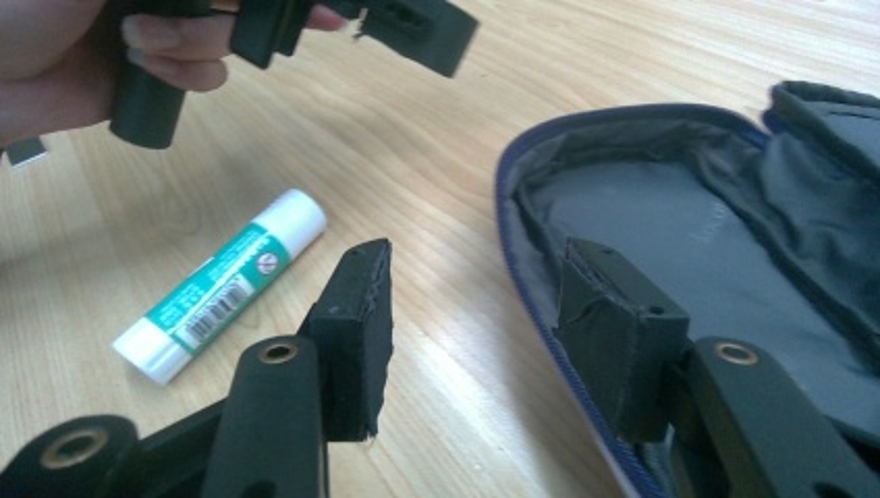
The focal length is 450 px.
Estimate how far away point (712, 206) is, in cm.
20.3
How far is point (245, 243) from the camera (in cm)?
19.3
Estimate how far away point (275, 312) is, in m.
0.197
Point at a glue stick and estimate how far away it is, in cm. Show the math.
Position in the image: (173, 333)
Edges: (135, 366), (313, 201)
Span in pixels = sqrt((313 - 135)^2 + (366 - 201)^2) = 243 px
Actual span ≈ 9.6 cm
Depth = focal length * actual span / span in pixels = 450 * 9.6 / 243 = 17.8 cm
